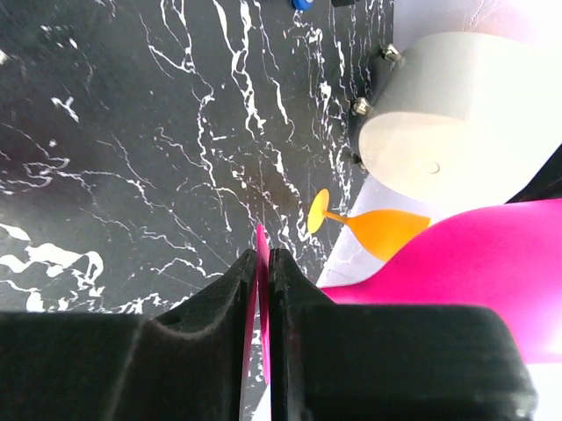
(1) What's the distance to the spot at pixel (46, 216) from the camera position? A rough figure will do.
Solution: 7 in.
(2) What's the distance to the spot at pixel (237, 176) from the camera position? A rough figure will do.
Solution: 13 in.
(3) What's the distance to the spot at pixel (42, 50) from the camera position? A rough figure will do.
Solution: 6 in.
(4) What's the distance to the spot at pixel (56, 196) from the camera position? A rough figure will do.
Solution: 7 in.
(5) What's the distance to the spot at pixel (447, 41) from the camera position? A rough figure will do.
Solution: 20 in.
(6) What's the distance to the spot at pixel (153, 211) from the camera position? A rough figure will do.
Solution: 10 in.
